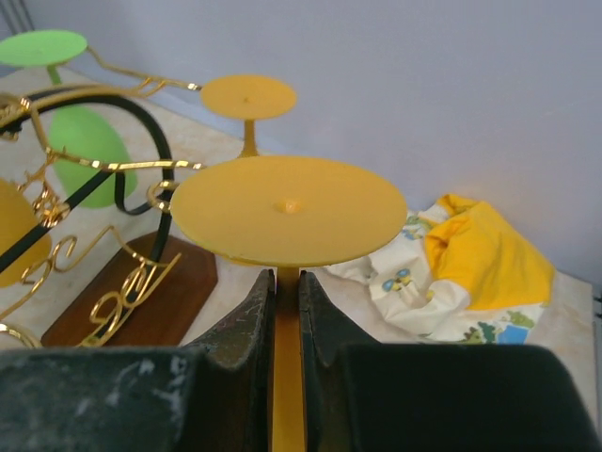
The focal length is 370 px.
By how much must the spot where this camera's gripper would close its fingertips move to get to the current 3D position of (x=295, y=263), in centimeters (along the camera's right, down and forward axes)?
(0.2, -1.1, -5.5)

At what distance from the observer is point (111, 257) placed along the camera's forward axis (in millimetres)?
486

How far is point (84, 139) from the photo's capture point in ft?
1.239

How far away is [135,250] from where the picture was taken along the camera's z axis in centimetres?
48.9

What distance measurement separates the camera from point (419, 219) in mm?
518

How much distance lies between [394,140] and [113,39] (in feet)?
1.866

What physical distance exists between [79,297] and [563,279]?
668 millimetres

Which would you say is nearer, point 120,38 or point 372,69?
point 372,69

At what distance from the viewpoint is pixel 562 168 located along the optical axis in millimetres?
478

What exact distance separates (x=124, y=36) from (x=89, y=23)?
0.279ft

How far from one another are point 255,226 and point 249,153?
230mm

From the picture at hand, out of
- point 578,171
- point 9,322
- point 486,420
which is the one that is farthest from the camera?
point 578,171

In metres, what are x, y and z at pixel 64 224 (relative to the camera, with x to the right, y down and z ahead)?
(-0.331, -0.006, 0.511)

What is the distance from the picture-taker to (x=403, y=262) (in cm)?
45.4

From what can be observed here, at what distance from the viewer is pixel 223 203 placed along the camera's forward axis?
117mm

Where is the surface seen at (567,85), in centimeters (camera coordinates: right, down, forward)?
(30.6, -16.5, 41.7)

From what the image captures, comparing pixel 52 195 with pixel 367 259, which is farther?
pixel 367 259

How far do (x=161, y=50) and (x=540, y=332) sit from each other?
755 millimetres

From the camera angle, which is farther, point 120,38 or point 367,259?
point 120,38

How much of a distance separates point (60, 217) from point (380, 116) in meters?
0.440

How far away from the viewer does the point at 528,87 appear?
0.436 metres

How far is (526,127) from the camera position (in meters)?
0.467

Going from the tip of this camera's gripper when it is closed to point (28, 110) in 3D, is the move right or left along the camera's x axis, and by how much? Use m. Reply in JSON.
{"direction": "left", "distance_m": 0.155}

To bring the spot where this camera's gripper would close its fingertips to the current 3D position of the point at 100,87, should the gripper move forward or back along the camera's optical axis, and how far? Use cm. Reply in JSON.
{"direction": "forward", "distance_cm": 11.6}

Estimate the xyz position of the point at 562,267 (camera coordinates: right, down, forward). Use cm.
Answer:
(41.1, 6.1, 57.2)

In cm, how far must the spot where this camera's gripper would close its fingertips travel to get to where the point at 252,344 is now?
7.2

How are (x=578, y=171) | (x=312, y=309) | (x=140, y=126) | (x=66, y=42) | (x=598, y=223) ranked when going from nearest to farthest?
1. (x=312, y=309)
2. (x=66, y=42)
3. (x=578, y=171)
4. (x=598, y=223)
5. (x=140, y=126)
